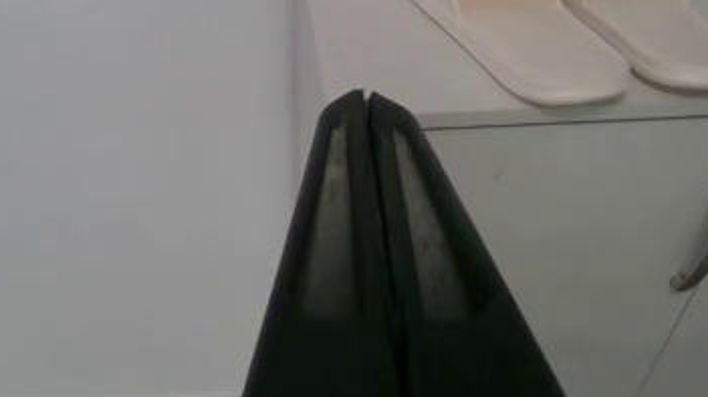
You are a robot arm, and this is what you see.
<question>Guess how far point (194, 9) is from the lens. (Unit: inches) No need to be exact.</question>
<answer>22 inches</answer>
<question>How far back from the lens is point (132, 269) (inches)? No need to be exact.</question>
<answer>30 inches</answer>
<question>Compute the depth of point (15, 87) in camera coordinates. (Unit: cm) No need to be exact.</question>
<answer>58 centimeters</answer>
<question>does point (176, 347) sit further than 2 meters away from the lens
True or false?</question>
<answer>false</answer>
